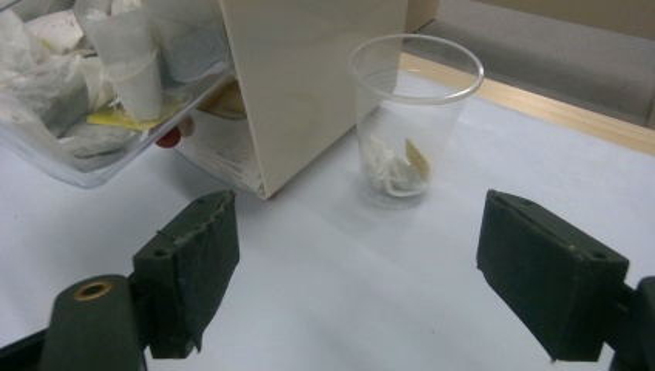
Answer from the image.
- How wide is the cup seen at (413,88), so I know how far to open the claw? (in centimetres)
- 5.8 centimeters.
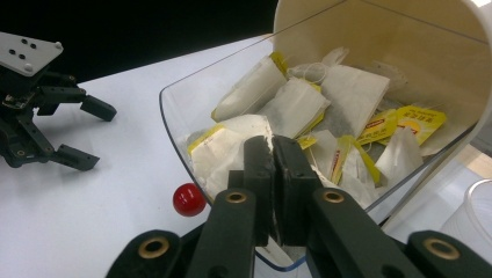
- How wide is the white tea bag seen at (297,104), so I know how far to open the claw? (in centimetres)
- 3.7 centimeters.
